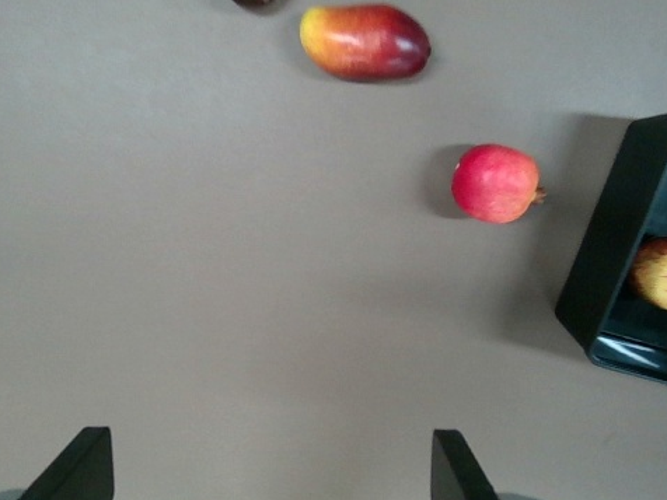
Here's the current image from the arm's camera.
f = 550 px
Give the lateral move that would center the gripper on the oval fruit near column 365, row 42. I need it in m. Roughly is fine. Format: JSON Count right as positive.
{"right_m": 0.06}
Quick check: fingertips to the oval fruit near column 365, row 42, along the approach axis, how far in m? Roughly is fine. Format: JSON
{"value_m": 0.34}
